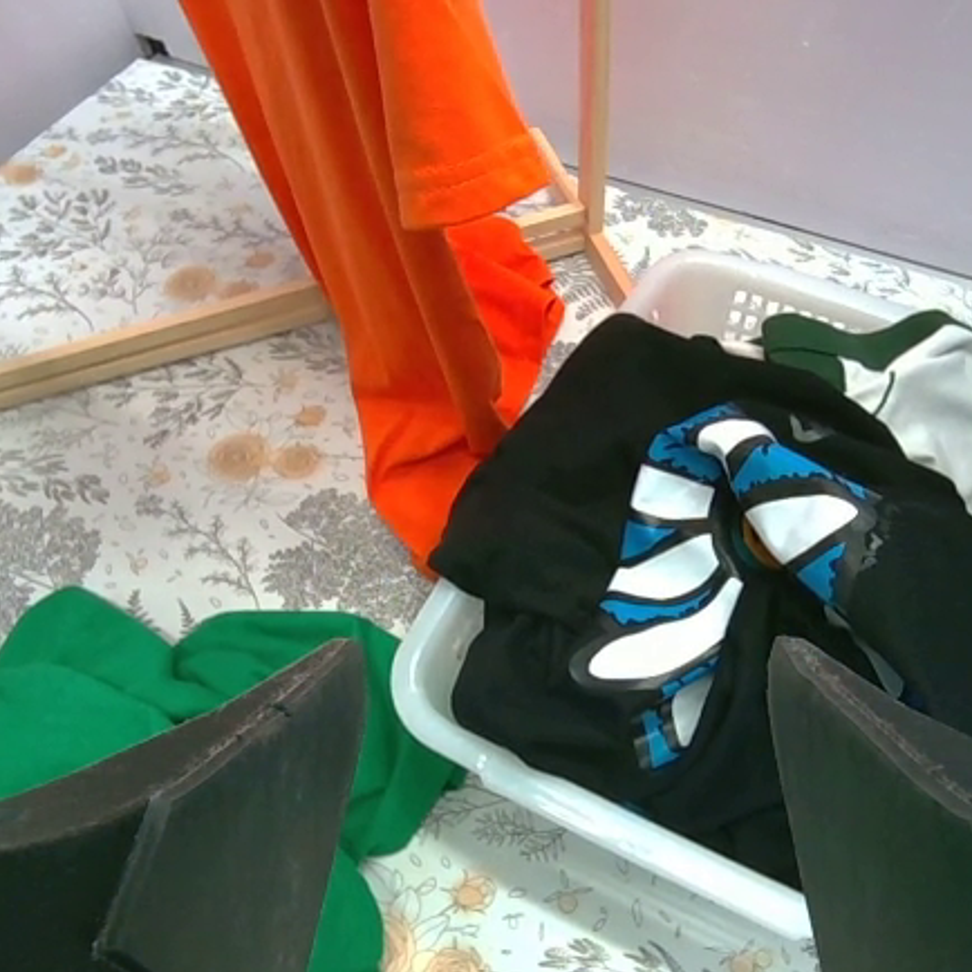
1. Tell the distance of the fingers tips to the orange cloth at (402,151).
20.9 cm
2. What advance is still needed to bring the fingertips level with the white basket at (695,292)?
38.5 cm
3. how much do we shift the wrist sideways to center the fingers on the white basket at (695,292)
7.4 cm to the right
